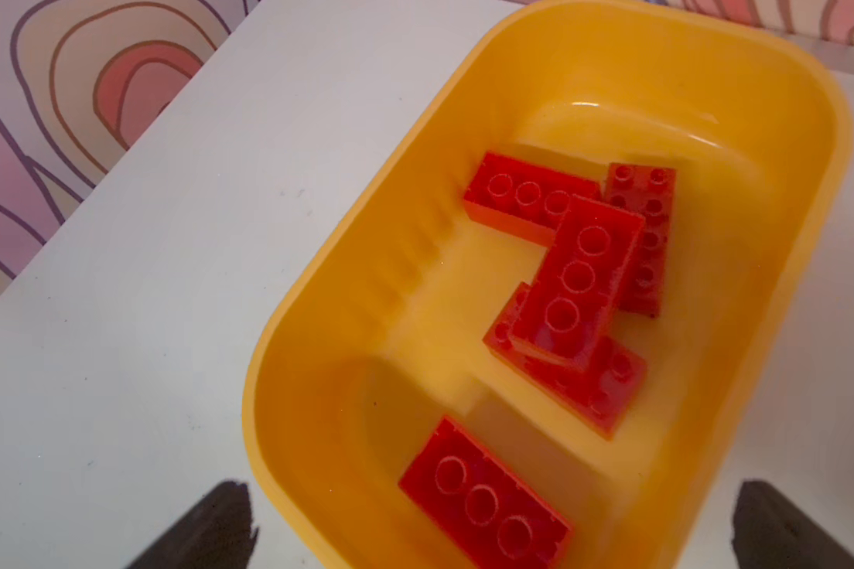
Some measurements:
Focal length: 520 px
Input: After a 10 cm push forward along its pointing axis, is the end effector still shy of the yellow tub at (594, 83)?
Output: yes
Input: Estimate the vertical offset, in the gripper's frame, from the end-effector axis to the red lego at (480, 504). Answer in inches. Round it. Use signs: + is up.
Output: -4
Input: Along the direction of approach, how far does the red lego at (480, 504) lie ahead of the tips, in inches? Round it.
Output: 3
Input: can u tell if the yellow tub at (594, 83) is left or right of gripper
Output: right
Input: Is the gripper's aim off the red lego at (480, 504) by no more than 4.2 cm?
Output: no
